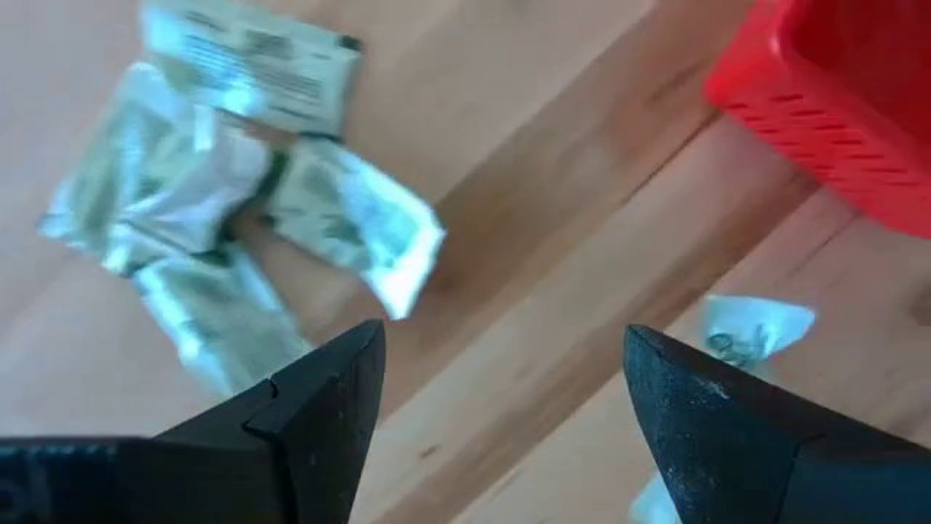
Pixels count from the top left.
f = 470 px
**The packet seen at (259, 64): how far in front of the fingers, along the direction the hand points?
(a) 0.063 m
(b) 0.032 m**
a

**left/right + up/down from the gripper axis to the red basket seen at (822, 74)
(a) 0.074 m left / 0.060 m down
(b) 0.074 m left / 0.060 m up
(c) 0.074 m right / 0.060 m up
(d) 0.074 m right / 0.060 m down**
c

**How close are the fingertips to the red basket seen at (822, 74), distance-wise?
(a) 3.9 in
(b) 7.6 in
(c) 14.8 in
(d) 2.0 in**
a

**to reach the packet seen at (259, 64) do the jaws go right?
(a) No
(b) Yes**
a

